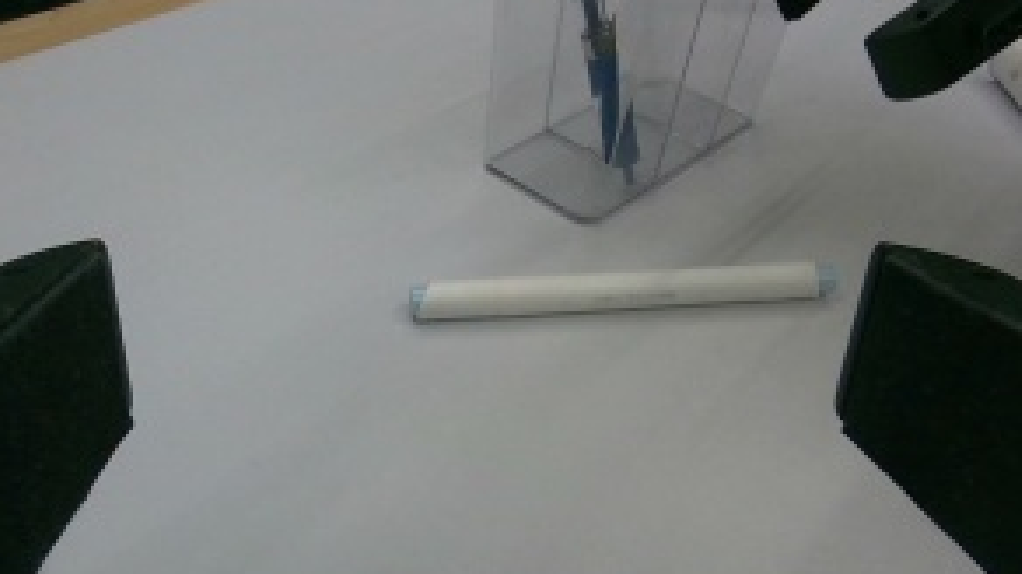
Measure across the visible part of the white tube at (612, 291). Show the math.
Real size ≈ 14.5 cm
Opposite edges: (410, 302), (833, 281)
Apparent size = sqrt((833 - 410)^2 + (302 - 281)^2) = 424 px
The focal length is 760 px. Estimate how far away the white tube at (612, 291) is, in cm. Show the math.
Depth = focal length * real size / apparent size = 760 * 14.5 / 424 = 26.0 cm
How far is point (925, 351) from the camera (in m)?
0.069
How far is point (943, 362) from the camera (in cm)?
6.7
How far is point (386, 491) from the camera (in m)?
0.205
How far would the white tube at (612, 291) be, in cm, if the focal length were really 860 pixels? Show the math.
Depth = focal length * real size / apparent size = 860 * 14.5 / 424 = 29.4 cm
